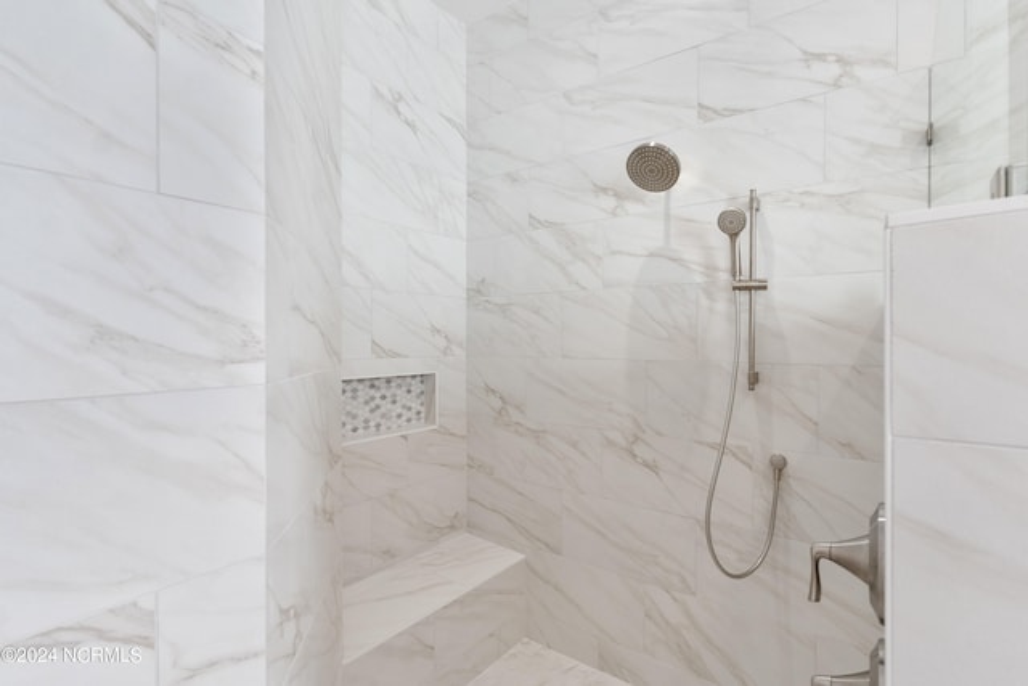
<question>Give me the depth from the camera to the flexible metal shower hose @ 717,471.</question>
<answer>6.6 feet</answer>
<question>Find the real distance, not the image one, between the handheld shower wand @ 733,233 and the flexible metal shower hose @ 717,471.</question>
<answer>2.6 feet</answer>
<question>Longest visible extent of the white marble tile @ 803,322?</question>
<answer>1.9 feet</answer>
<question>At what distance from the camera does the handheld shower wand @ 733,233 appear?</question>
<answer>6.3 feet</answer>
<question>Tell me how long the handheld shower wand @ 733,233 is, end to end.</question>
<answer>0.8 feet</answer>
